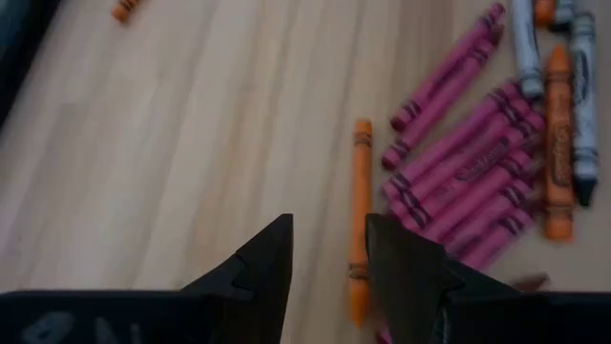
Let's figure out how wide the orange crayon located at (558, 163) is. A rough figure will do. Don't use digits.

One centimetre

